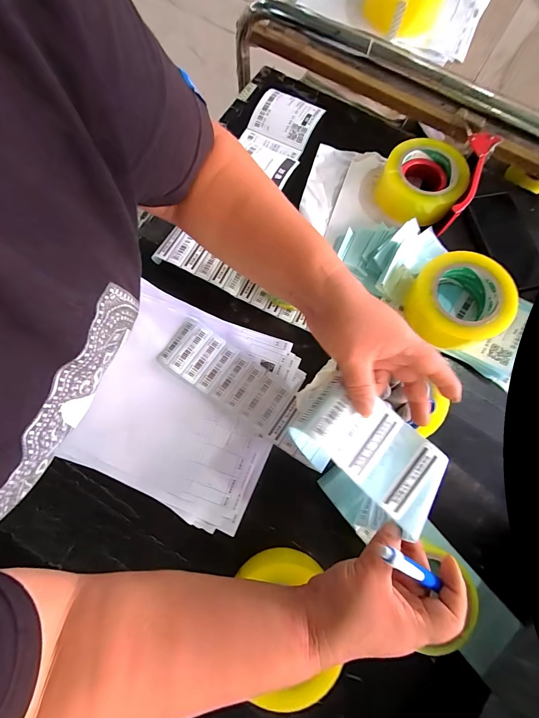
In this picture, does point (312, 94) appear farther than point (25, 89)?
Yes

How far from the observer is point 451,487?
0.382 m

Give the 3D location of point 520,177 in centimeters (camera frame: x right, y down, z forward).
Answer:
(41.8, -30.2, 51.1)

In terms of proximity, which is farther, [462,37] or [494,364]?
[462,37]

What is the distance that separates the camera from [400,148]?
1.486ft

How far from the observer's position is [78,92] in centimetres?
14.9

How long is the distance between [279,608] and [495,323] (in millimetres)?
382

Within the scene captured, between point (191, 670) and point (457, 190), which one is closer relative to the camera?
point (191, 670)

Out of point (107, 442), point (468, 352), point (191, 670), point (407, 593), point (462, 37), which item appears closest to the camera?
point (191, 670)

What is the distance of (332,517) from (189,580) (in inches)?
6.82

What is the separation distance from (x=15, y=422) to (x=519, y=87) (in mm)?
825

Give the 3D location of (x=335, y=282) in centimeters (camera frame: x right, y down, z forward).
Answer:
(5.3, -6.1, 24.6)

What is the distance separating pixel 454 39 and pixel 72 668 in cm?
92.3

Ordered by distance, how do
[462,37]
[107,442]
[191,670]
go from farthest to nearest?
[462,37] > [107,442] > [191,670]

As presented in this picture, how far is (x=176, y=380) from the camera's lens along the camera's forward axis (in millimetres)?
394

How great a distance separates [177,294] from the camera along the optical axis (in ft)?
1.402

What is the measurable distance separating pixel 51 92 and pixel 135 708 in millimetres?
367

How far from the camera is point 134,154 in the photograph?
0.197 m

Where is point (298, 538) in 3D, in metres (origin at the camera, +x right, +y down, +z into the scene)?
(0.034, 0.213, 0.364)

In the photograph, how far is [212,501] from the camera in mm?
367

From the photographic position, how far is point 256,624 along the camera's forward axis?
23.8 cm

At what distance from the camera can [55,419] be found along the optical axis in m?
0.239

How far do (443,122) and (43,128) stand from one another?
602mm
